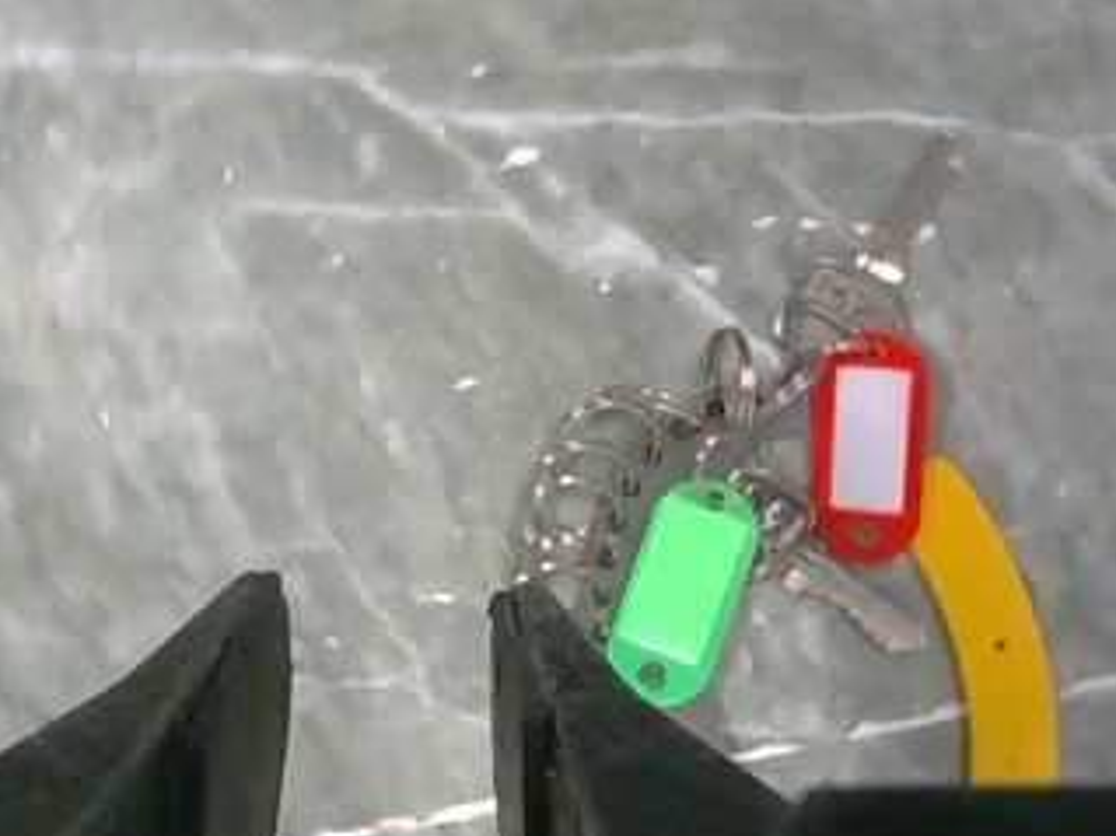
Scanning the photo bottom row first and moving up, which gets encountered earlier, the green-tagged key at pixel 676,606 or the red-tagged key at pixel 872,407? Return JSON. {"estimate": "the green-tagged key"}
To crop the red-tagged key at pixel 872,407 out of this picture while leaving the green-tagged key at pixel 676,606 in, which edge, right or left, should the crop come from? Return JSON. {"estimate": "right"}
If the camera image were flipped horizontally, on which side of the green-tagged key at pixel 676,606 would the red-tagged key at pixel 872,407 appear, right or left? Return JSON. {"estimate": "left"}
